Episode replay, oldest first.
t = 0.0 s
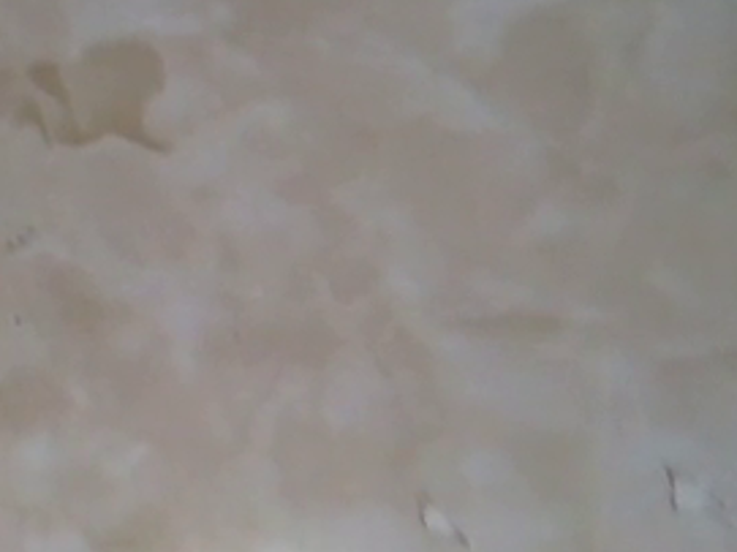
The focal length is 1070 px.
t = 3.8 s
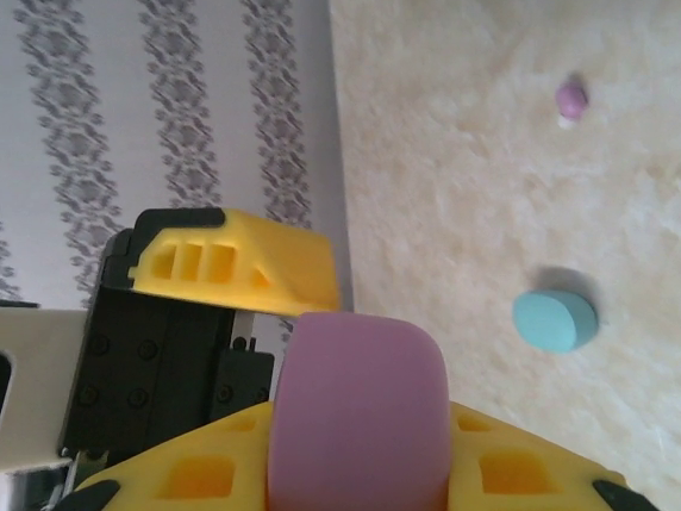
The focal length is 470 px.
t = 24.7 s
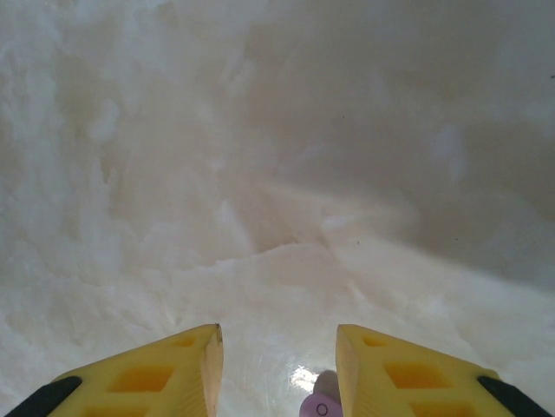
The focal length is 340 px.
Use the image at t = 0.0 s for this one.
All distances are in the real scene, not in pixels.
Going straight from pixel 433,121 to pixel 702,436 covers 8 centimeters.
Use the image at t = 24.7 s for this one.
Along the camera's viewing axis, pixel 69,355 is 21 centimeters out.
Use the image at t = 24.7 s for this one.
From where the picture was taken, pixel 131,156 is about 17 centimeters away.
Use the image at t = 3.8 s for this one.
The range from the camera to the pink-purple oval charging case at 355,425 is 7 centimeters.
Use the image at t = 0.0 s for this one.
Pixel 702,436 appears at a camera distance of 22 centimeters.
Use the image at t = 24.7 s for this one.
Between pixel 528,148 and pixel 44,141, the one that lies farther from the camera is pixel 44,141.
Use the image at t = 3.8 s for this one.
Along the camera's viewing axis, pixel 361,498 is 6 centimeters out.
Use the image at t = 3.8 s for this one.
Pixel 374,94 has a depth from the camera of 55 centimeters.
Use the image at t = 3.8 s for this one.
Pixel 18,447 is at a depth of 15 centimeters.
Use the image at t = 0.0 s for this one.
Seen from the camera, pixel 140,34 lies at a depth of 25 centimeters.
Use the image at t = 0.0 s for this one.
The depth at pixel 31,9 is 26 centimeters.
